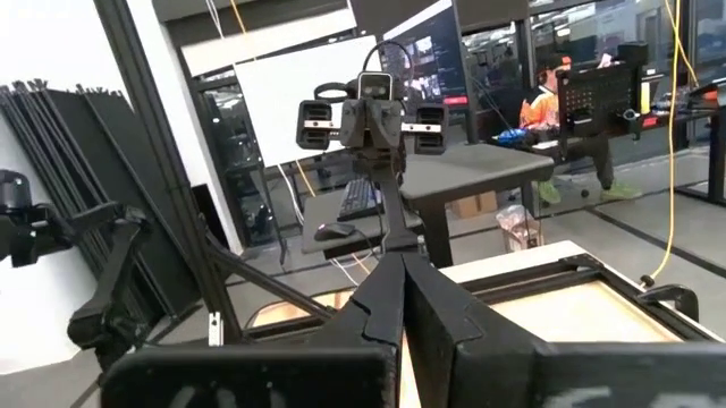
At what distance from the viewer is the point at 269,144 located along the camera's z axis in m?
3.310

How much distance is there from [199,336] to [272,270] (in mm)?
839

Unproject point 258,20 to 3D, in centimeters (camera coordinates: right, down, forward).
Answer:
(-103.4, -167.7, 334.3)

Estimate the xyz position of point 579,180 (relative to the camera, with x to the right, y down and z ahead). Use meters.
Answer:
(2.034, -0.229, 3.581)

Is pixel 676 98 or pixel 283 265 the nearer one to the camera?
pixel 676 98

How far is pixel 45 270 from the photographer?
2489mm

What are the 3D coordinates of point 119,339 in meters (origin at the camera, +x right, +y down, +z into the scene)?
(-0.500, 0.269, 0.724)

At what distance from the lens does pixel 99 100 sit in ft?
8.968

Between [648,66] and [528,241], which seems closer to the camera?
[648,66]

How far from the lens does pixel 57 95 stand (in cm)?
236.9

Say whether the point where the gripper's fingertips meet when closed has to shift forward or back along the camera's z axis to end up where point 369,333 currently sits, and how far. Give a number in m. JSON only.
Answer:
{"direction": "back", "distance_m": 0.049}

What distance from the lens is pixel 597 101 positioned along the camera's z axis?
2.122m

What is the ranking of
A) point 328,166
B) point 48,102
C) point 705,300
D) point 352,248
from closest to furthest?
point 352,248
point 705,300
point 48,102
point 328,166

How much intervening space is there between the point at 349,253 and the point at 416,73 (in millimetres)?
663

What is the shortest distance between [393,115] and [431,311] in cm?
38.7

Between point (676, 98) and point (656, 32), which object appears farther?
point (656, 32)

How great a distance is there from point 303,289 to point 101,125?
189.8cm

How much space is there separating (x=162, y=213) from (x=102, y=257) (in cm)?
53.6

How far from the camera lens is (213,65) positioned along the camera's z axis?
11.299ft

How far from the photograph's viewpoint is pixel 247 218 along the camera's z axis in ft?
12.369

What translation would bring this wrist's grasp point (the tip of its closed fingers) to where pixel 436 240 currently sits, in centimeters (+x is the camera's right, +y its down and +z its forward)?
(18.4, 9.1, 99.3)

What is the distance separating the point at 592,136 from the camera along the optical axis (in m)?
2.203

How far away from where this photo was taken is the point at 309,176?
347.5 cm

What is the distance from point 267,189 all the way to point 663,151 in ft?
12.946

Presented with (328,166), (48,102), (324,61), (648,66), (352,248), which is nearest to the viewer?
(352,248)

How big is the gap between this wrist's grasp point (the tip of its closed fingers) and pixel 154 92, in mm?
641

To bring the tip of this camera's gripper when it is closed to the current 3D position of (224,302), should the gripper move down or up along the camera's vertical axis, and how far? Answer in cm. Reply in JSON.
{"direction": "down", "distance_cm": 16.9}
